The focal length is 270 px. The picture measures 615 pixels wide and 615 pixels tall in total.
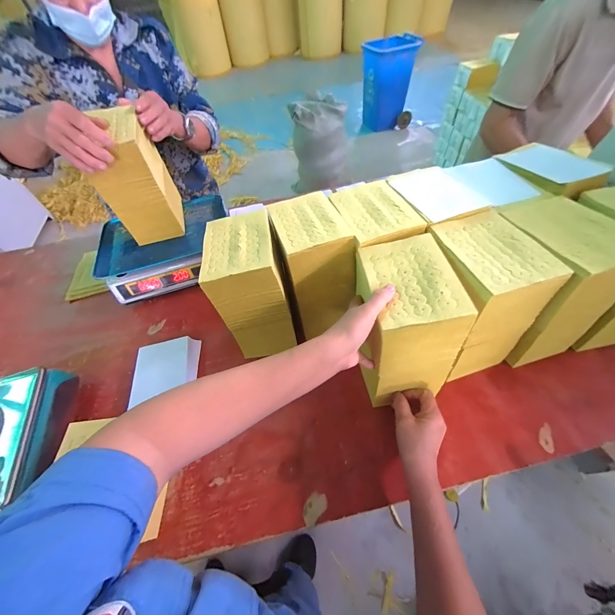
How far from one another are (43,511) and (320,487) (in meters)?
0.358

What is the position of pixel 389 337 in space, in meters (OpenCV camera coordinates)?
(0.107, 0.039, 0.345)

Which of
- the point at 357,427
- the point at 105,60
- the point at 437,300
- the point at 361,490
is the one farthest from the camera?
the point at 105,60

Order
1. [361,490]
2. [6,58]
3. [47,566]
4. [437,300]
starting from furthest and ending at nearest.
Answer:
[6,58] → [361,490] → [437,300] → [47,566]

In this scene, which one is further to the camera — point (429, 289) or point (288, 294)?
point (288, 294)

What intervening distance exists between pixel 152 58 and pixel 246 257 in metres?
0.806

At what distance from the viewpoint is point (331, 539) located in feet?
3.517

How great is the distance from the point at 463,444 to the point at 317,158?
2231 mm

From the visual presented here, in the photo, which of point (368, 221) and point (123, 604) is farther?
point (368, 221)

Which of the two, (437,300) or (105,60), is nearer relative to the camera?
(437,300)

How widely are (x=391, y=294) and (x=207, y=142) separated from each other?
78.9cm

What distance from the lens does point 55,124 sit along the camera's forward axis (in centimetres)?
45.0

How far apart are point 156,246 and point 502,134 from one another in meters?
1.096

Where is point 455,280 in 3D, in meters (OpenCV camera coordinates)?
(0.199, -0.037, 0.358)

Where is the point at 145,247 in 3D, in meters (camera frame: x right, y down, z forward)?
(-0.415, -0.153, 0.680)

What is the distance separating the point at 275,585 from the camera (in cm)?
44.9

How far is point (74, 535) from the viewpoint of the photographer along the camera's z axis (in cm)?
17.5

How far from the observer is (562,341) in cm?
48.7

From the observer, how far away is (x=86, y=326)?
0.673 meters

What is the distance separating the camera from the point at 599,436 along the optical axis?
1.415 feet

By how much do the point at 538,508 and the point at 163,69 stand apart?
6.603 ft

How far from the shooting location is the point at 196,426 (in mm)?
267

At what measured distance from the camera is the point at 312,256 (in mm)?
439
